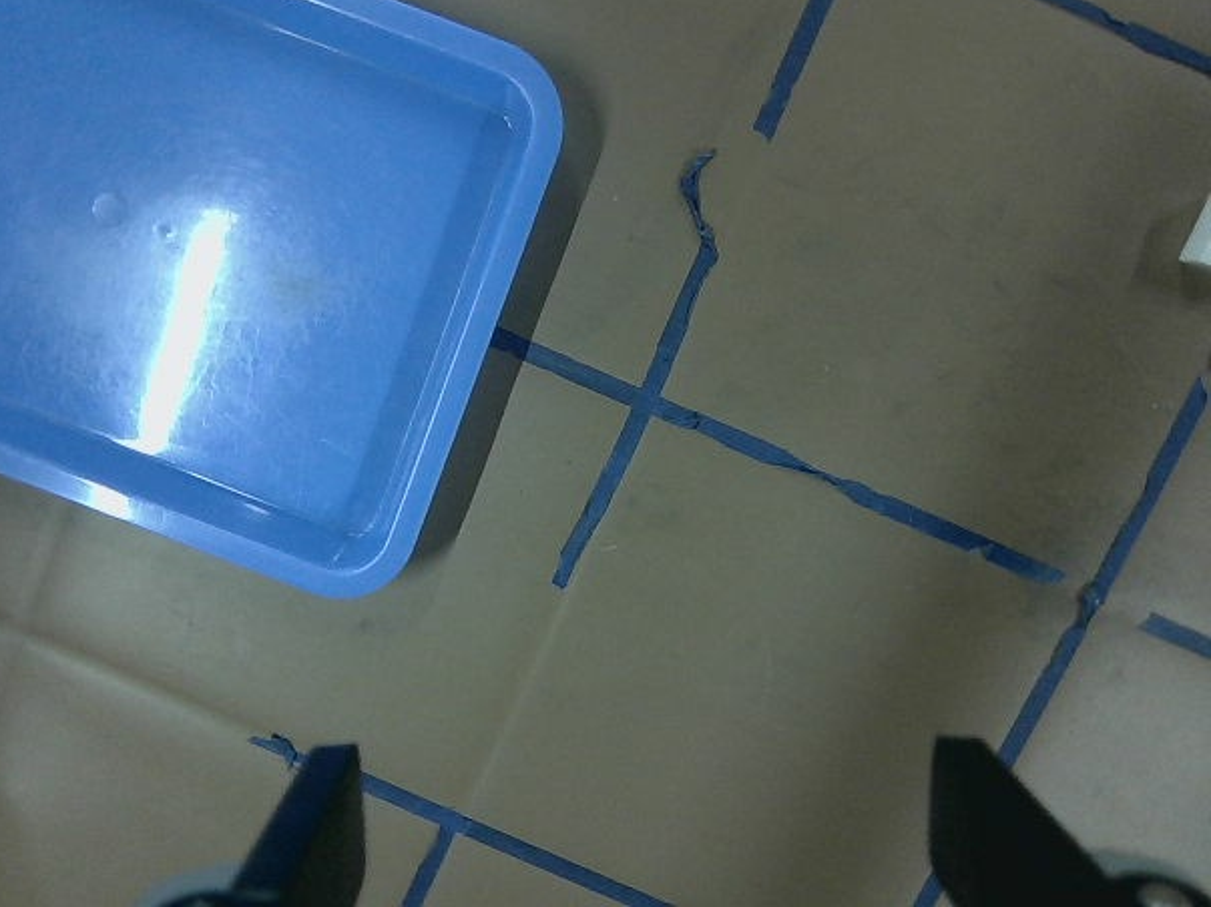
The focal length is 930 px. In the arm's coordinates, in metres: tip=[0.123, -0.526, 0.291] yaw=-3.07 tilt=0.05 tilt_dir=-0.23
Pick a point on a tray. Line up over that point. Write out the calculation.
Tray: at (235, 185)
Spot straight below the gripper: (628, 497)
Gap right in the image ≈ -0.186 m
Gap up in the image ≈ 0.152 m
Image right, in the arm's axes = (cos(yaw), sin(yaw)) = (cos(-3.07), sin(-3.07)) = (-0.997, -0.072)
Image up, in the arm's axes = (-sin(yaw), cos(yaw)) = (0.072, -0.997)
Move = gap right × image right + gap up × image up = -0.186 × (-0.997, -0.072) + 0.152 × (0.072, -0.997) = (0.196, -0.138) m
Target = tip + move = (0.123, -0.526) + (0.196, -0.138) = (0.319, -0.664) m
Length of the move = √(0.196² + (-0.138)²) = 0.240 m
Lined up before moving (within 0.02 m)? 0.240 ≥ 0.02, so no
